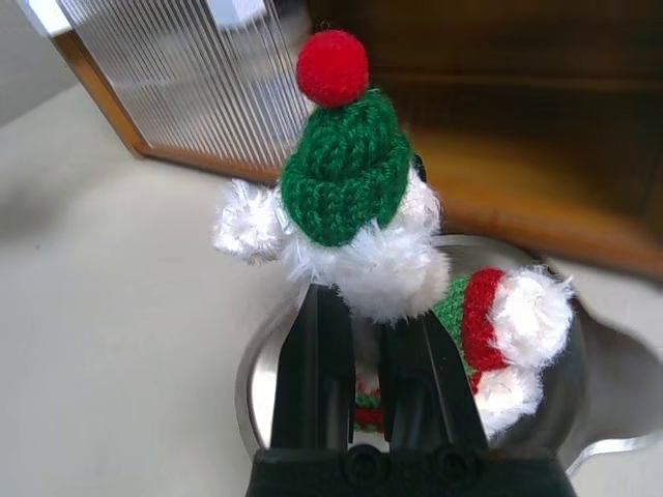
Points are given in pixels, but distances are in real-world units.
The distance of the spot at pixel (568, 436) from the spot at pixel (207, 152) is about 33.0 centimeters.
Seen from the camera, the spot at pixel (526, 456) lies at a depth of 5.9 centimeters.
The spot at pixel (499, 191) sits 25.4 centimeters from the camera.
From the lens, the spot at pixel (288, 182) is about 8.6 centimeters away.
